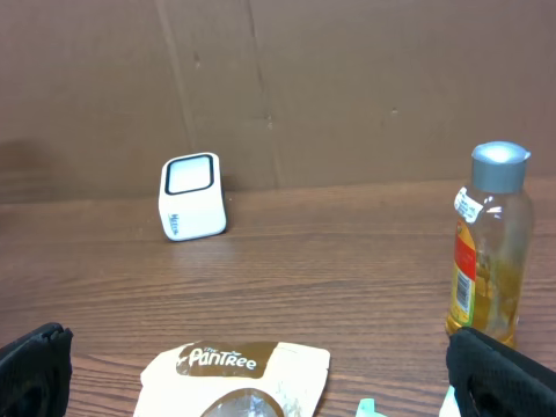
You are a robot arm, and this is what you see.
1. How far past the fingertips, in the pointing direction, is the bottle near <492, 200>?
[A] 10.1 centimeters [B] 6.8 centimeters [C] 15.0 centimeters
[C]
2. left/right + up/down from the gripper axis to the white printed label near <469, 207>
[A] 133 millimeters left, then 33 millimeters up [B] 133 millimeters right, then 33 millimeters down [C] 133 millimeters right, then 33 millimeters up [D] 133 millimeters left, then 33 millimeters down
[B]
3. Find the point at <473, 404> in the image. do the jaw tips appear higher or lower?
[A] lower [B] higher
[B]
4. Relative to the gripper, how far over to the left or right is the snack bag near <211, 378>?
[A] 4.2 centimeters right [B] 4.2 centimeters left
[B]
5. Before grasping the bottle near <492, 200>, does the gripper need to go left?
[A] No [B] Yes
[A]
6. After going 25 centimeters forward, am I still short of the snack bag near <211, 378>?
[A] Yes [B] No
[B]
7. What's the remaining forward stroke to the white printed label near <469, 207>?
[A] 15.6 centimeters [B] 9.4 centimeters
[A]
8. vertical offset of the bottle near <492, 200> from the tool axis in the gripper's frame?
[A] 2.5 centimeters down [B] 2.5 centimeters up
[A]
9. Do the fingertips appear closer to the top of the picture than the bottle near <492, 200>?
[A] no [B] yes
[A]
